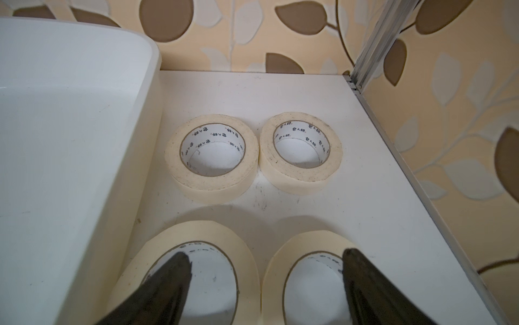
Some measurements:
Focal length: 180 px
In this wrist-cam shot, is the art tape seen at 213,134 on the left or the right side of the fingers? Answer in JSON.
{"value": "left"}
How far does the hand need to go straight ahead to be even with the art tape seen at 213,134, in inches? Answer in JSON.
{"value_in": 7.6}
